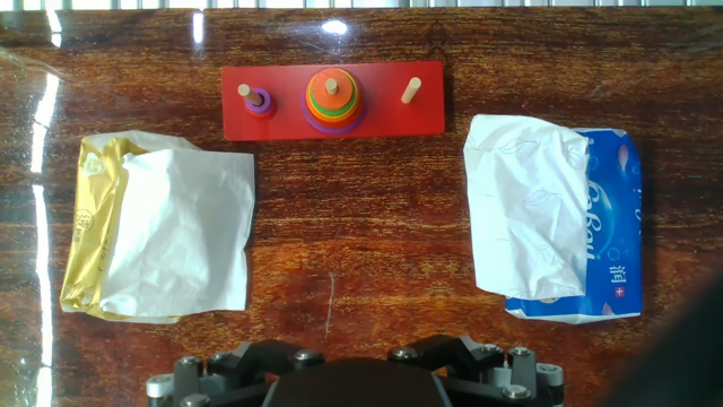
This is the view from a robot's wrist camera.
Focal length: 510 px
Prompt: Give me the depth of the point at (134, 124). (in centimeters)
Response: From where the picture was taken, the point at (134, 124) is about 41.1 cm away.

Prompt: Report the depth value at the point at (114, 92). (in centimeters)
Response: The range from the camera to the point at (114, 92) is 41.1 cm.

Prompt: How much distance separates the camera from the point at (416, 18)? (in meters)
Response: The point at (416, 18) sits 0.417 m from the camera.

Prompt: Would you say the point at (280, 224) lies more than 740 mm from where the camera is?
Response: no

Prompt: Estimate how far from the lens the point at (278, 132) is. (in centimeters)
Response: From the lens, the point at (278, 132) is about 40.6 cm away.

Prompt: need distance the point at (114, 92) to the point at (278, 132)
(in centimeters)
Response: In the real scene, the point at (114, 92) and the point at (278, 132) are separated by 13.6 cm, point to point.

